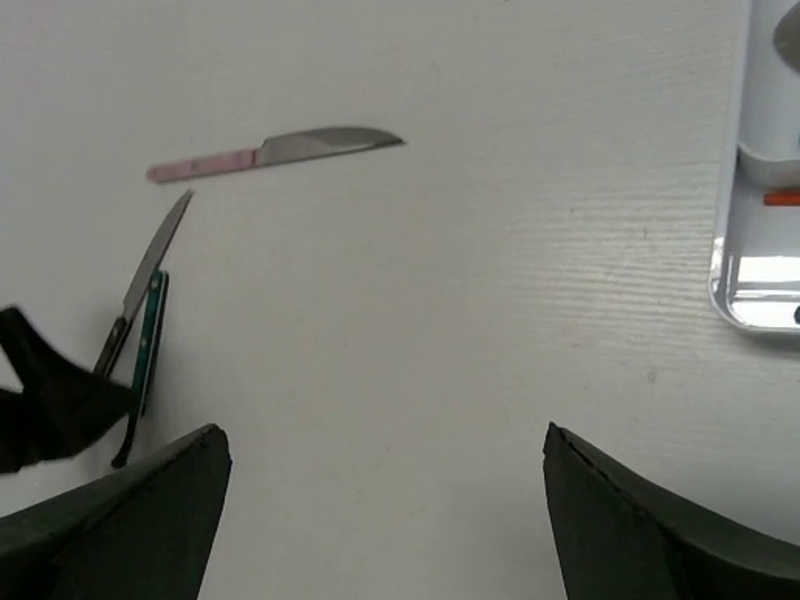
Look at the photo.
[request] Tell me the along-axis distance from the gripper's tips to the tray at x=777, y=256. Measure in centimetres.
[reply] approximately 11.8 cm
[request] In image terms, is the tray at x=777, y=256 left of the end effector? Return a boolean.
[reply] false
